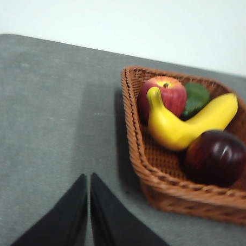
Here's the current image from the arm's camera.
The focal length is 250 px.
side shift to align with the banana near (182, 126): 0.116 m right
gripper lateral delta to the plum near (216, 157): 0.131 m right
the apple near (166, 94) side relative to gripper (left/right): right
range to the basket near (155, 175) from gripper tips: 0.110 m
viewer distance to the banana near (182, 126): 0.307 m
